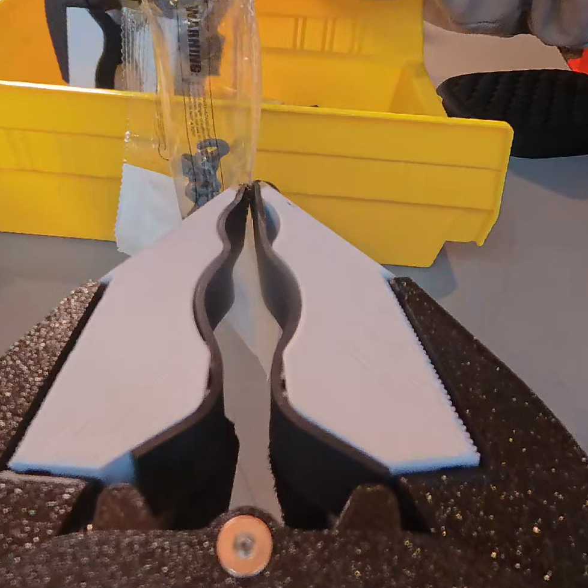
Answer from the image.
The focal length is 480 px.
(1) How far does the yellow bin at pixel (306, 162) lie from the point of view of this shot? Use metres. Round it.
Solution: 0.23 m
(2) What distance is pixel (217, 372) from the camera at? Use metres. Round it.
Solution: 0.08 m
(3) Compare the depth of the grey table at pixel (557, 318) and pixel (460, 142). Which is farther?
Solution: the grey table at pixel (557, 318)
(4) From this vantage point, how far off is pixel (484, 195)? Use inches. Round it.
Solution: 9 in
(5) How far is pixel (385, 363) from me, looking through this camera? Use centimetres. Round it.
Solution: 8 cm
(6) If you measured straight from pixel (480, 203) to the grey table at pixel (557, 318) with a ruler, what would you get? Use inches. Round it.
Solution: 3 in
